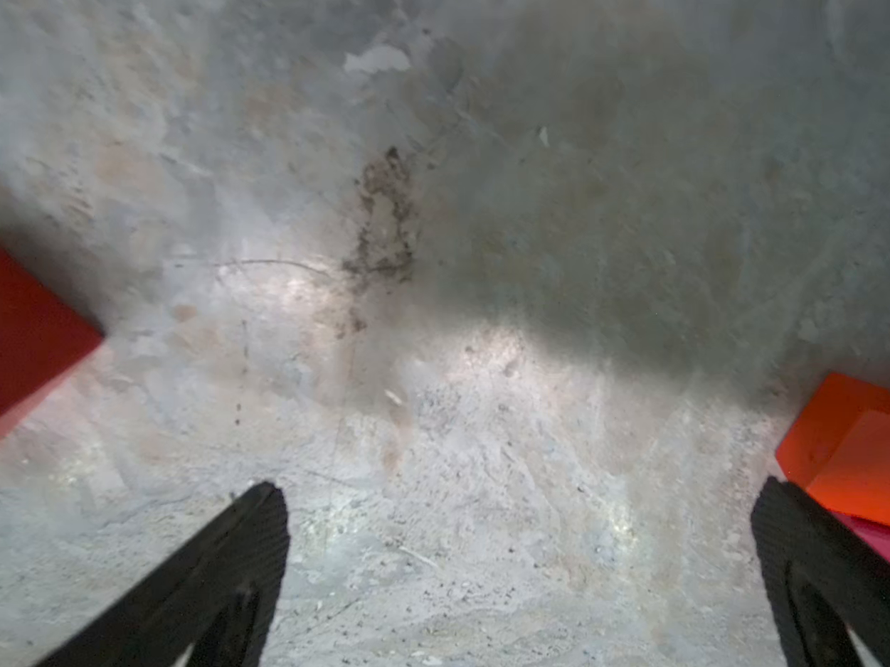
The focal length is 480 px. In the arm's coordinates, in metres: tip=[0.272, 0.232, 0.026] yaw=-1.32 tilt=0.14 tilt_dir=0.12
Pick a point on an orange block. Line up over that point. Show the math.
Orange block: pixel (871, 449)
Spot straight below the gripper: (517, 456)
Offset right in the picture ≈ 0.076 m
Offset up in the picture ≈ 0.011 m
Picture right, in the arm's axes = (cos(yaw), sin(yaw)) = (cos(-1.32), sin(-1.32)) = (0.248, -0.969)
Picture up, in the arm's axes = (-sin(yaw), cos(yaw)) = (0.969, 0.248)
Move = offset right × picture right + offset up × picture up = 0.076 × (0.248, -0.969) + 0.011 × (0.969, 0.248) = (0.030, -0.071) m
New position = tip + move = (0.272, 0.232) + (0.030, -0.071) = (0.302, 0.161) m
Length of the move = √(0.030² + (-0.071)²) = 0.077 m
Lined up to begin with (within 0.02 m)? 0.077 ≥ 0.02, so no
